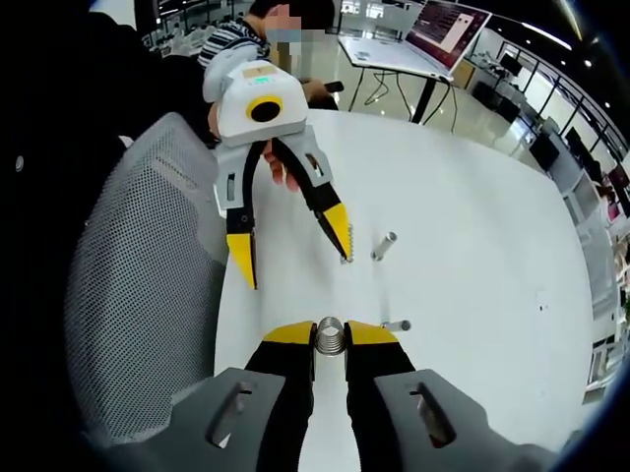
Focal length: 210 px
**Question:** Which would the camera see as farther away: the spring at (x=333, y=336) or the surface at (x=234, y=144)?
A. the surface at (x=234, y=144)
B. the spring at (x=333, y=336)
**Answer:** A

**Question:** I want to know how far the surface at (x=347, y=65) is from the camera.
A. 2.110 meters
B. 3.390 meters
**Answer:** A

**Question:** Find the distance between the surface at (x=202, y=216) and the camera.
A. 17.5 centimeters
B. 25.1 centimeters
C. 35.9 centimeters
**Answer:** B

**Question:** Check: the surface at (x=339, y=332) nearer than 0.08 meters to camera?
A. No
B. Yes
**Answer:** A

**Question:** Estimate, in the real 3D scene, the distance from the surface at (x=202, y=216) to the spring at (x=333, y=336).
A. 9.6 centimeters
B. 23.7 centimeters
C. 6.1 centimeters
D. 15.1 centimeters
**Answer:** B

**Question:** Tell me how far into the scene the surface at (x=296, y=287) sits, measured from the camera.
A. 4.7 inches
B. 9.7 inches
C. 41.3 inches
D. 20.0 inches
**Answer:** B

